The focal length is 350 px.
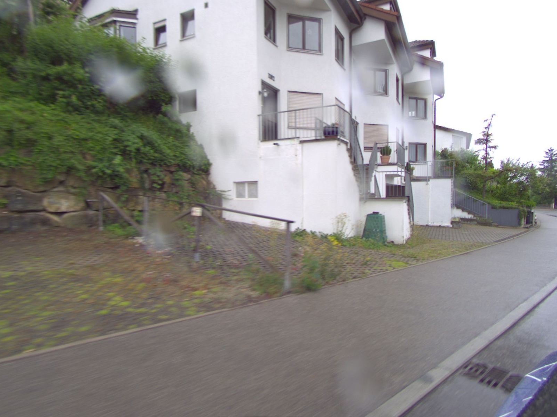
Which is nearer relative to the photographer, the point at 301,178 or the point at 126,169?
the point at 126,169

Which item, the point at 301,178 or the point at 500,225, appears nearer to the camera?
the point at 301,178

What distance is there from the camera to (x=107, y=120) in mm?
9799

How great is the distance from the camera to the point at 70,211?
27.4 ft

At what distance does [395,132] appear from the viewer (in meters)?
18.2

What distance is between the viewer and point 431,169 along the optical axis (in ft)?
75.4

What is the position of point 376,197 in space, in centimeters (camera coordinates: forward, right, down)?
(1271, 351, -37)

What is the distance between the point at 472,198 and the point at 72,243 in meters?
23.7

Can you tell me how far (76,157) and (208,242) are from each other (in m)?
4.02

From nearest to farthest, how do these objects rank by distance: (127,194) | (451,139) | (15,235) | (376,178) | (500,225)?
(15,235)
(127,194)
(376,178)
(500,225)
(451,139)

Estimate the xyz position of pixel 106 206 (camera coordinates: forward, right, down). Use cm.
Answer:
(898, -460, -4)

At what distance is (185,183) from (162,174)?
3.66ft

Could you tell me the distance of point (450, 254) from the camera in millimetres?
9797

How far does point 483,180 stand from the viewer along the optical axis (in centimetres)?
2624

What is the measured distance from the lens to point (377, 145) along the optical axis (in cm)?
1797

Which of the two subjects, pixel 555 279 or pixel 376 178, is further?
pixel 376 178

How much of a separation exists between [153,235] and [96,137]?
300cm

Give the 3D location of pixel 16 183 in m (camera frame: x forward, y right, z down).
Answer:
(7.61, -6.03, -0.56)

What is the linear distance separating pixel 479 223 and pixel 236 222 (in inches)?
682

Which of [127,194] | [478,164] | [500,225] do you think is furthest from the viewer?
[478,164]

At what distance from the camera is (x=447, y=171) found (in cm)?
1992

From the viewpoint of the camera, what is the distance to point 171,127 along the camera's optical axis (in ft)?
37.4

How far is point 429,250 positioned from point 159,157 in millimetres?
8515
